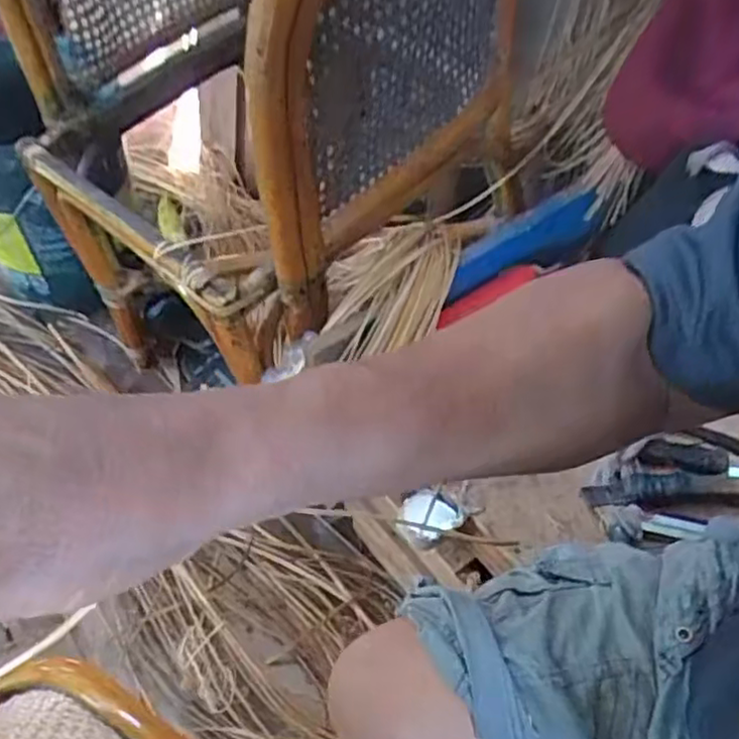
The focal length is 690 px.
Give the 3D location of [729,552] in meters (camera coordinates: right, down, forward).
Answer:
(0.252, 0.132, 0.472)

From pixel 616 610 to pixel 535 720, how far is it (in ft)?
0.307

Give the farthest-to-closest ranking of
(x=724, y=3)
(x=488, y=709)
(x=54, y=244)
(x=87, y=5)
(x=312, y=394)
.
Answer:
(x=54, y=244), (x=87, y=5), (x=724, y=3), (x=488, y=709), (x=312, y=394)

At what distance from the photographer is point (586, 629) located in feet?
1.476

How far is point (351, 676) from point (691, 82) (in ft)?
2.153

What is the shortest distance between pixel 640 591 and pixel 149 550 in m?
0.400

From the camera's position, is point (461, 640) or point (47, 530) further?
point (461, 640)

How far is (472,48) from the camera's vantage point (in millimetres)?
815

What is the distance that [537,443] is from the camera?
0.876ft

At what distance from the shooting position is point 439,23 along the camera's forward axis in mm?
730

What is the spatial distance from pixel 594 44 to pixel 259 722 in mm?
930

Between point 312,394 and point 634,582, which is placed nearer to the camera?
point 312,394

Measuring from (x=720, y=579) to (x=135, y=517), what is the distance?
1.406ft

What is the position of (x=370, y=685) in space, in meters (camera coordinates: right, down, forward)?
(0.001, 0.231, 0.467)

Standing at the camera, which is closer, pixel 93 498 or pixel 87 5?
pixel 93 498

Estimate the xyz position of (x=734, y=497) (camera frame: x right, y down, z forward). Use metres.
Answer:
(0.336, 0.123, 0.630)

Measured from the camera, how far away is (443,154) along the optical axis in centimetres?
78.4

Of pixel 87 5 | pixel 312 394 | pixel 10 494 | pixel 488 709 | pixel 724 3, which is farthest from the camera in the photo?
pixel 87 5

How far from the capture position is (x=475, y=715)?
43.2 cm

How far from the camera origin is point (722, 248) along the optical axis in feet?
0.874

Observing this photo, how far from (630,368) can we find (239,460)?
0.176m

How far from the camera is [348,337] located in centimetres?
66.8

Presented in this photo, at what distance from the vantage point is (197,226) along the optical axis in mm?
1541
